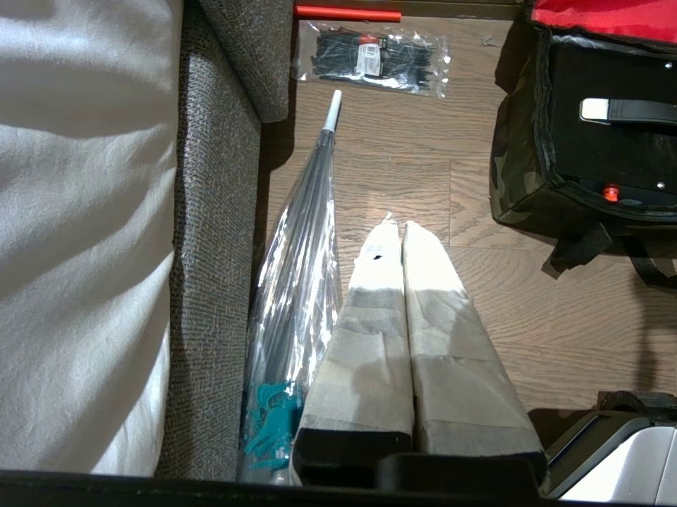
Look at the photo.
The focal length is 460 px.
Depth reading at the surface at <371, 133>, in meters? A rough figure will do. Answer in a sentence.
Judging by eye, the surface at <371, 133> is 0.71 metres from the camera.
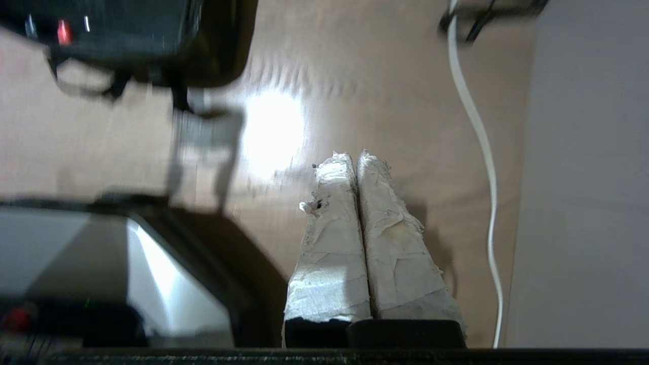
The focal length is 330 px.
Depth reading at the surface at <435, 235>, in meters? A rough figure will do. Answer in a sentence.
Judging by eye, the surface at <435, 235> is 0.62 metres from the camera.
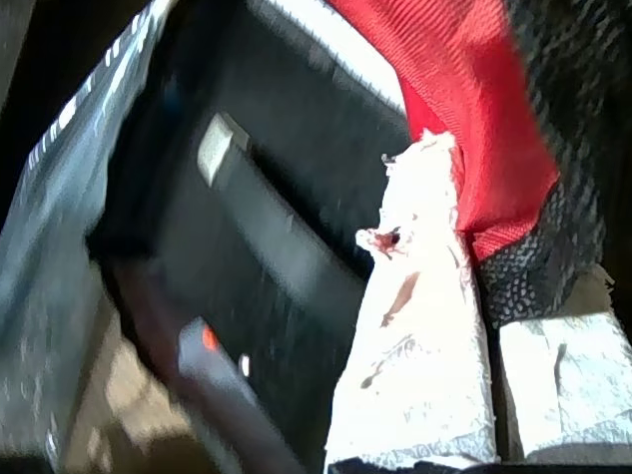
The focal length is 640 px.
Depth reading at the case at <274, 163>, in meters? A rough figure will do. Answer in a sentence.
Judging by eye, the case at <274, 163> is 0.32 metres from the camera.
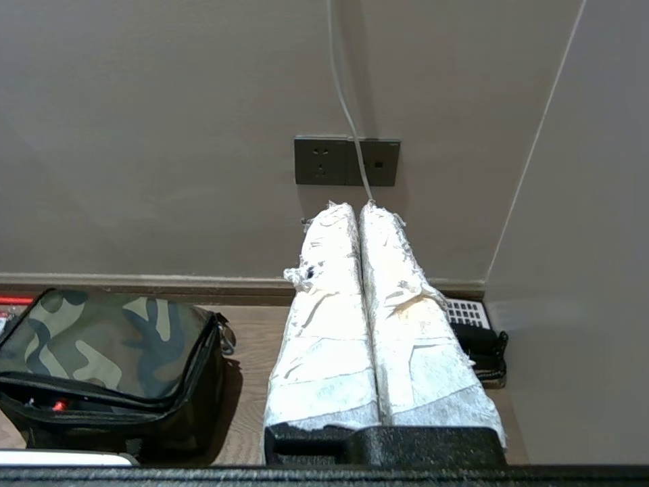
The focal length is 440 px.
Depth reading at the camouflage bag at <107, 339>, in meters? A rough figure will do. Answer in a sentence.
Judging by eye, the camouflage bag at <107, 339> is 0.70 metres from the camera.
